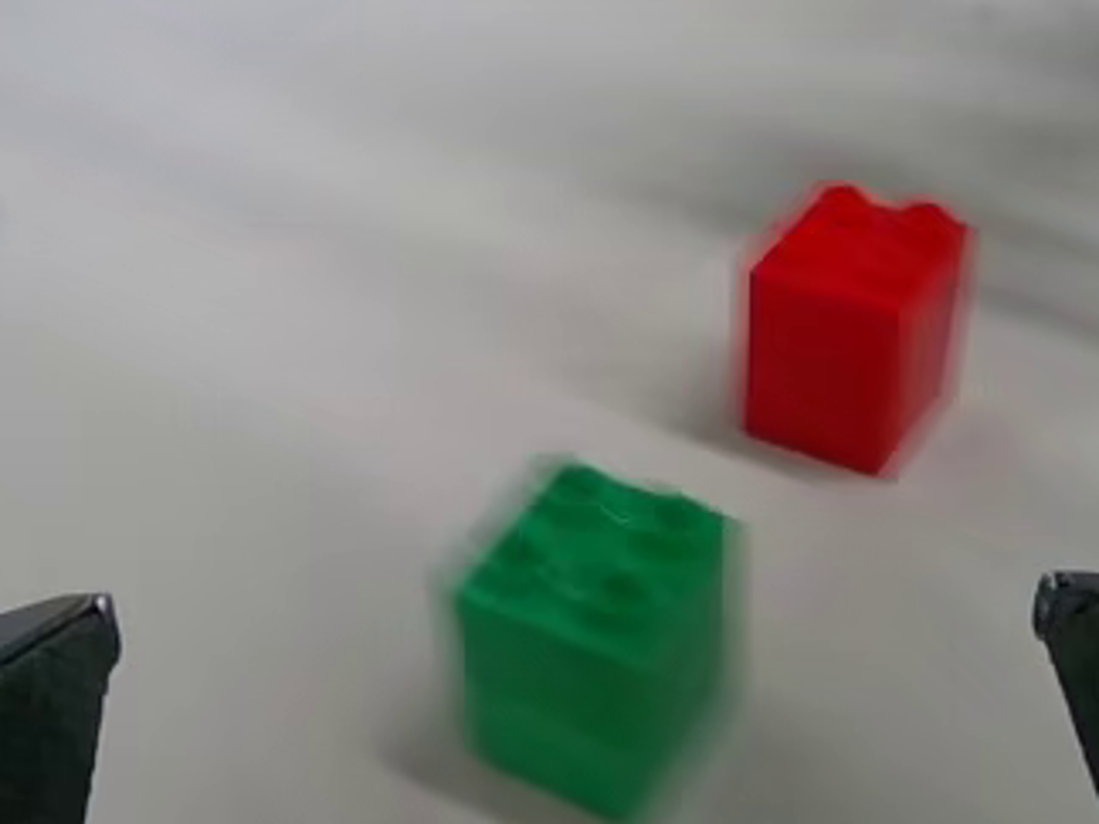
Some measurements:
I need to know which is nearer the camera, the red cube @ (856, 323) or the green cube @ (598, 635). The green cube
Estimate the true distance between the green cube @ (598, 635) and the red cube @ (856, 323). 8.7 cm
Edge to edge, how wide is the red cube @ (856, 323)? 4.1 cm
